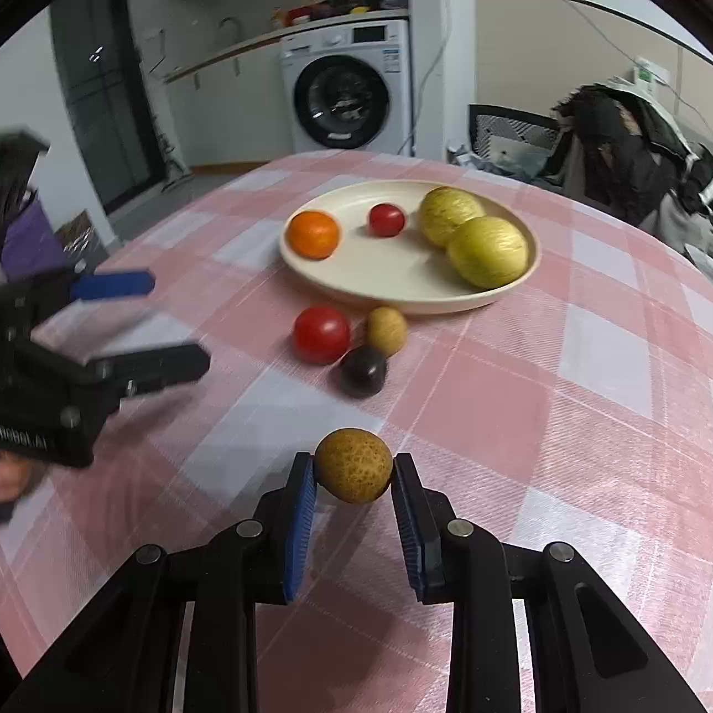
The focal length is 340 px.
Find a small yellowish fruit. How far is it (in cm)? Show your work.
Pixel: (353, 463)
Edge pixels: (345, 501), (359, 428)
Apparent size = sqrt((359 - 345)^2 + (501 - 428)^2) = 74 px
True size ≈ 2.6 cm
Distance = focal length * true size / apparent size = 340 * 2.6 / 74 = 11.9 cm
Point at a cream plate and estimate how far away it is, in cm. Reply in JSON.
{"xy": [405, 273], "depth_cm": 23.5}
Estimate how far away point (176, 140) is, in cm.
185.6
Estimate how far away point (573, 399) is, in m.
0.16
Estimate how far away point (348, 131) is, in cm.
123.2
